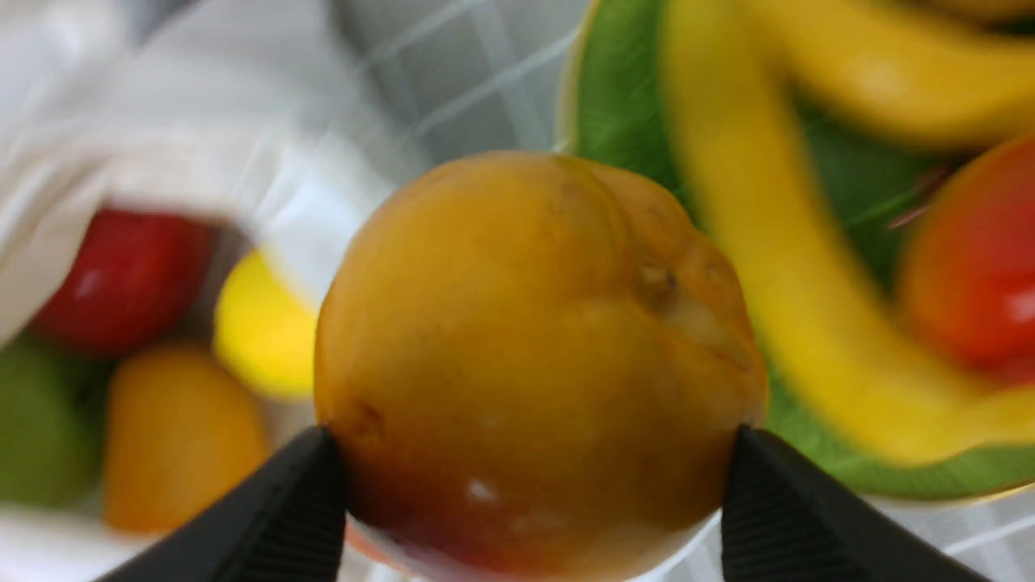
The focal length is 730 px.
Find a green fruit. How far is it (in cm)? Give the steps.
Pixel: (31, 419)
Edges: (37, 504), (59, 349)
Apparent span = √((59 - 37)² + (504 - 349)²) = 157 px
Actual span ≈ 5.9 cm
Depth = focal length × actual span / apparent span = 730 × 5.9 / 157 = 27.4 cm
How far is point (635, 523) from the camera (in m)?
0.102
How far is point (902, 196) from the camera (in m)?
0.265
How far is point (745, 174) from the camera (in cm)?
25.5
